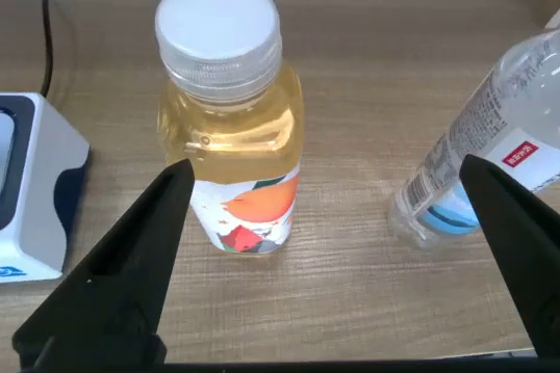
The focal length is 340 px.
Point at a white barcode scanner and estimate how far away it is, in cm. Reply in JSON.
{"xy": [27, 151], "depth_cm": 20.5}
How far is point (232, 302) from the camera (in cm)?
23.8
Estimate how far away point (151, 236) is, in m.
0.084
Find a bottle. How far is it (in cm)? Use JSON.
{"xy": [231, 109], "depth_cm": 11.4}
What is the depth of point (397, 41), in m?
0.379
